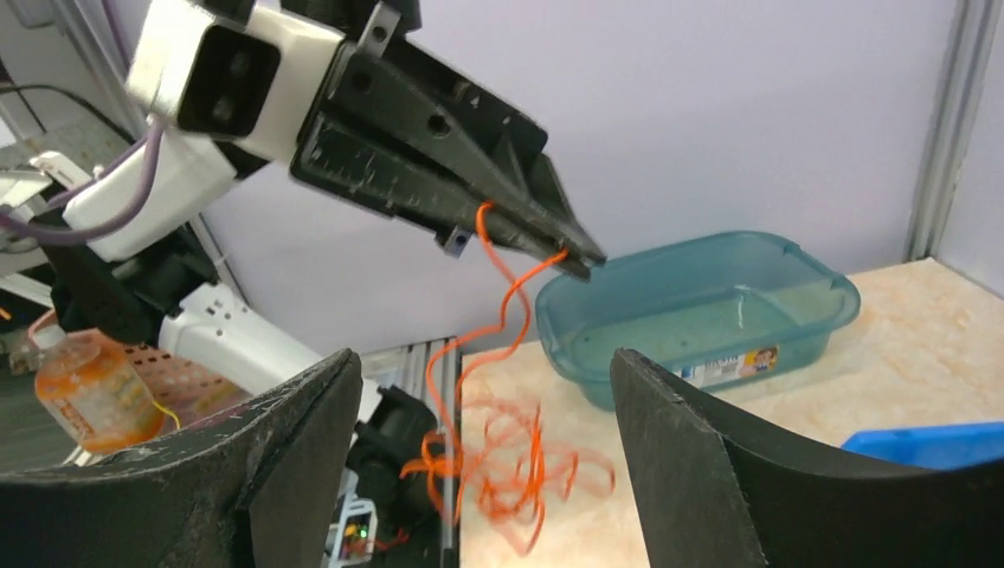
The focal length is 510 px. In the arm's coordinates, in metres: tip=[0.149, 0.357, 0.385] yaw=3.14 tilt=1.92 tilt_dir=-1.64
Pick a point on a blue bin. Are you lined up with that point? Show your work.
Blue bin: pixel (957, 446)
Going straight down, the gripper lands: below the picture
Gap right in the picture: about 0.311 m
Gap up in the picture: about 0.152 m
Picture right, in the arm's axes = (cos(yaw), sin(yaw)) = (cos(3.14), sin(3.14)) = (-1.000, 0.002)
Picture up, in the arm's axes = (-sin(yaw), cos(yaw)) = (-0.002, -1.000)
Move = gap right * picture right + gap up * picture up = 0.311 * (-1.000, 0.002) + 0.152 * (-0.002, -1.000) = (-0.311, -0.151) m
New position = tip + move = (0.149, 0.357) + (-0.311, -0.151) = (-0.162, 0.206) m
Distance to move = sqrt((-0.311)^2 + (-0.151)^2) = 0.346 m
Lined up (within 0.02 m)? 0.346 >= 0.02, so no
